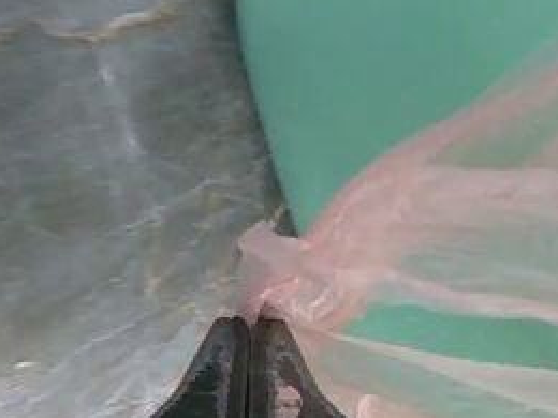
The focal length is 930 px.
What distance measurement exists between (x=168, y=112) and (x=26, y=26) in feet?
0.114

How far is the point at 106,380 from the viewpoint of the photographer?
0.186 meters

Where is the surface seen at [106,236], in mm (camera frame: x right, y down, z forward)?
(-33, 5, 178)

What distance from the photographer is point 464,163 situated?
7.35 inches

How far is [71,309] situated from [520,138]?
0.094 metres

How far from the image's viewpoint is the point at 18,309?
0.168m

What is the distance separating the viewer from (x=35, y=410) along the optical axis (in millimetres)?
175

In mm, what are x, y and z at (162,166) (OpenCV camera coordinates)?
(-23, -8, 184)

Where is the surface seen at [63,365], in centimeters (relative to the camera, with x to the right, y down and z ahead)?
(-4.2, 3.0, 17.8)

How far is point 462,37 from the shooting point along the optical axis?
0.583 feet

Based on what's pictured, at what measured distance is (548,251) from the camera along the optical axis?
0.607 ft

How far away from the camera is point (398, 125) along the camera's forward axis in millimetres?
186

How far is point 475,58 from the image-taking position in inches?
7.02

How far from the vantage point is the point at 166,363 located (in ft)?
0.642
